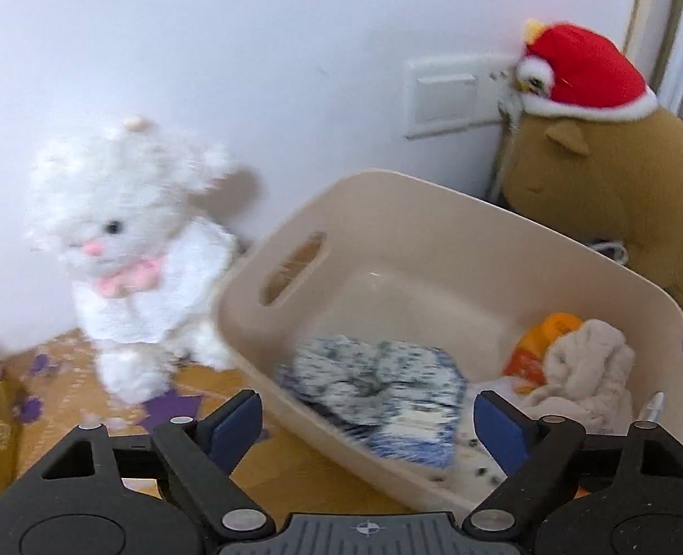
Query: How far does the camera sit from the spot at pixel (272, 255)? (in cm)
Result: The spot at pixel (272, 255) sits about 29.8 cm away.
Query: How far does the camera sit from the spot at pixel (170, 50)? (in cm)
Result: The spot at pixel (170, 50) sits about 27.1 cm away.
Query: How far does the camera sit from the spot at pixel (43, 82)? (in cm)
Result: The spot at pixel (43, 82) sits about 23.3 cm away.
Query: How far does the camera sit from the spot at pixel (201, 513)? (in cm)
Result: The spot at pixel (201, 513) sits about 6.2 cm away.
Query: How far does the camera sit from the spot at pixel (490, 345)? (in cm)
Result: The spot at pixel (490, 345) sits about 35.5 cm away.
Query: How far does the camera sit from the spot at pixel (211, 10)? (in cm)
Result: The spot at pixel (211, 10) sits about 26.3 cm away.
